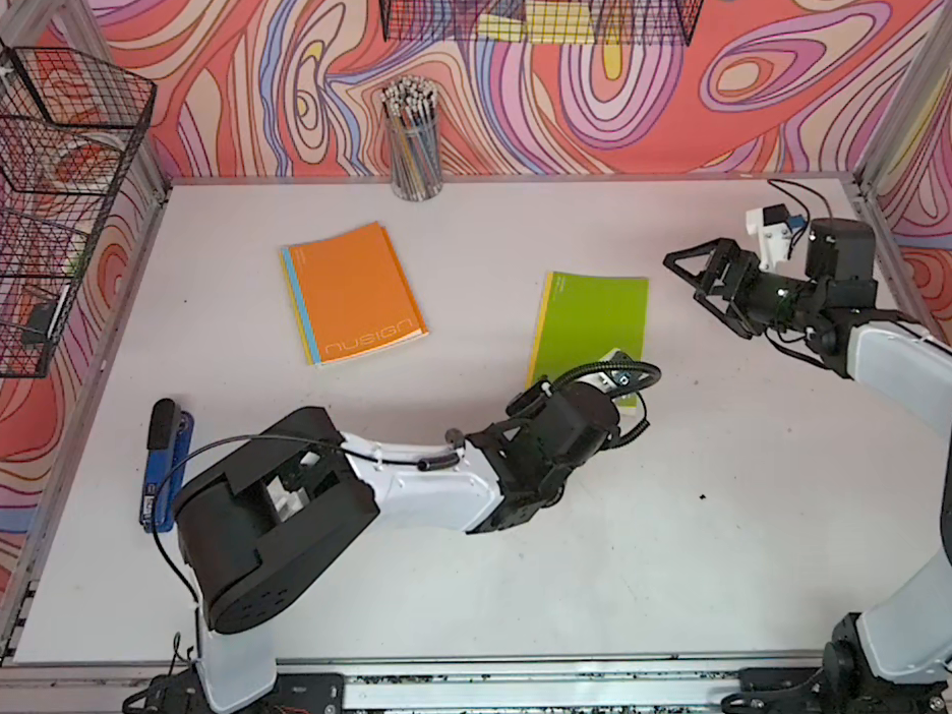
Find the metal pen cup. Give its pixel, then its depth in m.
(415, 124), 1.090 m
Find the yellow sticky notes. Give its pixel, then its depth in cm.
(561, 24), 84.1 cm
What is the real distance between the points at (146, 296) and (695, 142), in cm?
88.1
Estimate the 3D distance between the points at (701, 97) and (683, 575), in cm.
69.3
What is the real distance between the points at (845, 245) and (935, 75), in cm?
53.1
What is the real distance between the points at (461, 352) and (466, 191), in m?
0.33
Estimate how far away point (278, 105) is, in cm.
115.3
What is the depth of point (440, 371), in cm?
99.2
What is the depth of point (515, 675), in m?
0.78
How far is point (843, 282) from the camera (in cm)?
74.0
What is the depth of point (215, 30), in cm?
105.0
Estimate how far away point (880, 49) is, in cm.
108.6
